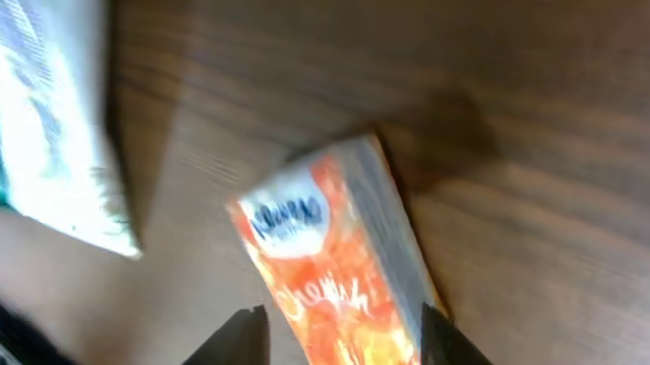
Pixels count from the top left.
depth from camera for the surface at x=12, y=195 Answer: Roughly 21.9 cm.
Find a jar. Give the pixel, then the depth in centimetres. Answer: I don't see a jar.
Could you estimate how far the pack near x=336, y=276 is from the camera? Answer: It's roughly 12.4 cm from the lens.
